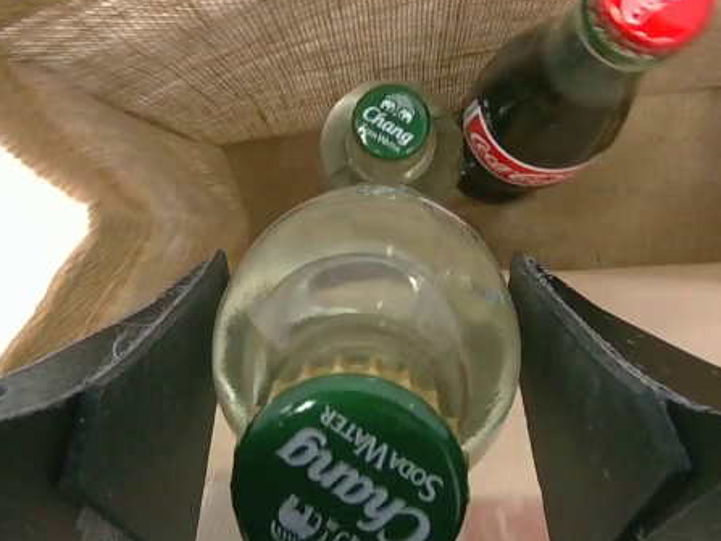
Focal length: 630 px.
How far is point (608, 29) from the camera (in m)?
0.144
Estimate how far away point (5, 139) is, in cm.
13.4
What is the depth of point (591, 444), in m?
0.092
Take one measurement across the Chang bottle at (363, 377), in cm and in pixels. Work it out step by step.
Actual size: about 5.5 cm
Edge pixels: (215, 377), (516, 377)
Size in the image = 516 - 215 = 301 px
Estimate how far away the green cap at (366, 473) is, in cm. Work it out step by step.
Actual size: about 3.1 cm
Edge pixels: (234, 473), (466, 473)
Size in the image = 466 - 234 = 232 px
Distance = focal length * actual size / size in the image = 630 * 3.1 / 232 = 8.4 cm
